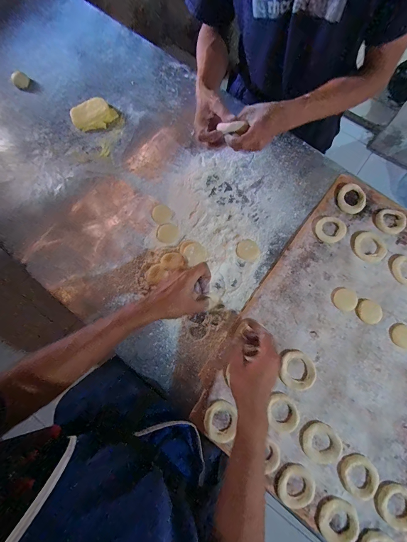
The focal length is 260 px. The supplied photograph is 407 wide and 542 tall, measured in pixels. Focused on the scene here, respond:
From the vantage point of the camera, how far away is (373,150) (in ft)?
5.426

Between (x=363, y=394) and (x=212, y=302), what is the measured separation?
32.2 centimetres

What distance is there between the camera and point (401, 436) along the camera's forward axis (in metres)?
0.459

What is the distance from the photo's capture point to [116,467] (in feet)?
1.049

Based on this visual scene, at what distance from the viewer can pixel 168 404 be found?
1.578 ft

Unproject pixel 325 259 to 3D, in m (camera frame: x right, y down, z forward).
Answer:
(0.255, -0.024, 0.542)

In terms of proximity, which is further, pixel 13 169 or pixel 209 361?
pixel 13 169

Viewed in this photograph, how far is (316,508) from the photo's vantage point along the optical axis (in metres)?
0.435

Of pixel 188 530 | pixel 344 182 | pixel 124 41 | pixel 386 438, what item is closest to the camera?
pixel 188 530

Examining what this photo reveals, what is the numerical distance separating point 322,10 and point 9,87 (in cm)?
76.1

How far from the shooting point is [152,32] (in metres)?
0.980

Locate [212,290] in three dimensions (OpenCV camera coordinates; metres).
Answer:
(0.019, 0.040, 0.537)

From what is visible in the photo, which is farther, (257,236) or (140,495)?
(257,236)

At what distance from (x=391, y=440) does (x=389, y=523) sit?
0.414 feet

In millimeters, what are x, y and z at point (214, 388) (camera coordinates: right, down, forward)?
(20, 222, 488)

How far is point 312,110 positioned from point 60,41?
26.94 inches

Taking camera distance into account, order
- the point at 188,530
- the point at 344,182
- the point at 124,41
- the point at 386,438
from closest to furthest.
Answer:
the point at 188,530 → the point at 386,438 → the point at 344,182 → the point at 124,41

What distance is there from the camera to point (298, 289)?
1.732 ft

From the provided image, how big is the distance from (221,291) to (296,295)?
0.152 meters

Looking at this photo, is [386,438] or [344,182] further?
[344,182]

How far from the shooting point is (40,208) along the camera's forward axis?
0.592m

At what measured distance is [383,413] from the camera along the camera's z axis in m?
0.467

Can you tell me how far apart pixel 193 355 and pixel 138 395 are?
123mm
